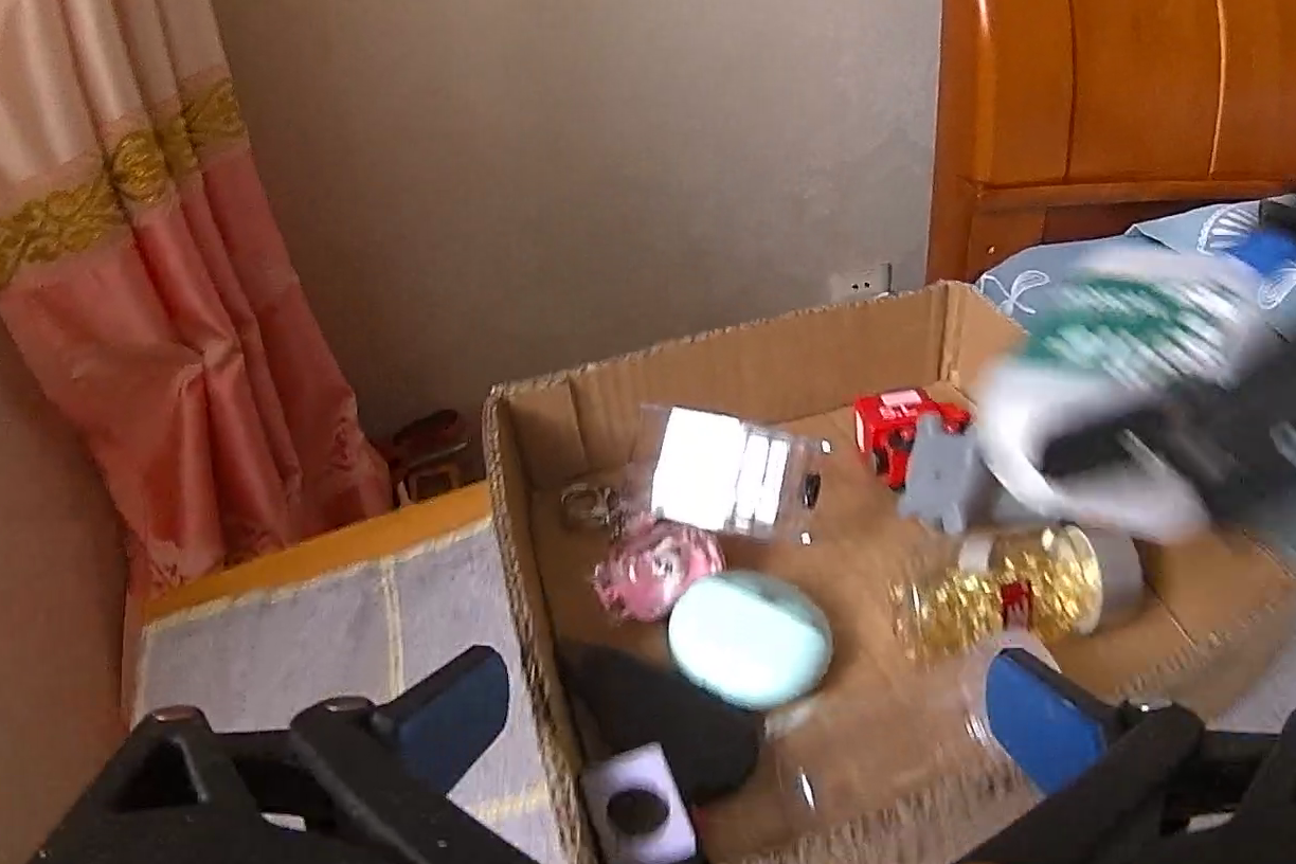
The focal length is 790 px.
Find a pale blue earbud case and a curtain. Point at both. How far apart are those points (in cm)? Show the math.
Pale blue earbud case: at (750, 641), depth ≈ 27.3 cm
Curtain: at (123, 236), depth ≈ 38.7 cm
Gap in the image plane ≈ 47.1 cm
Depth gap = 38.7 - 27.3 = 11.4 cm
Straight-line distance = √(gap in the image plane² + depth gap²) = √(47.1² + 11.4²) = 48.5 cm
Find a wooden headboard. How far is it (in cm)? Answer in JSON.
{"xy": [1213, 24], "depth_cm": 72.0}
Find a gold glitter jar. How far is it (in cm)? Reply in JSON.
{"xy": [1012, 596], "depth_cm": 26.3}
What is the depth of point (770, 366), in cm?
39.3
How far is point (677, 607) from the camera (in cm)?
28.7
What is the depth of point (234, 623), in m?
0.323
